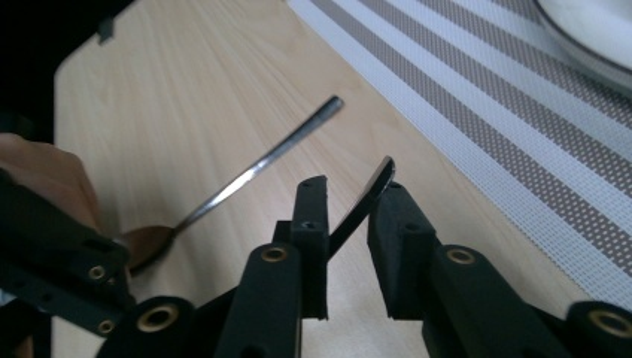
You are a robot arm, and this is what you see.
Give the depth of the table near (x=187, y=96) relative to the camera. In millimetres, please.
roughly 269 millimetres

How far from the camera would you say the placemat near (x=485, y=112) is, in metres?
roughly 0.159 metres

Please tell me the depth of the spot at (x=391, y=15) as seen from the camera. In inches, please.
roughly 8.4 inches

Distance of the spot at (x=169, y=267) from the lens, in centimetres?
roughly 20.0 centimetres

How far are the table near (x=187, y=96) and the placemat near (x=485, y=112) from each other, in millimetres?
roughly 223 millimetres

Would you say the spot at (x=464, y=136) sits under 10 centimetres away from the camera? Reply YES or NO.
NO

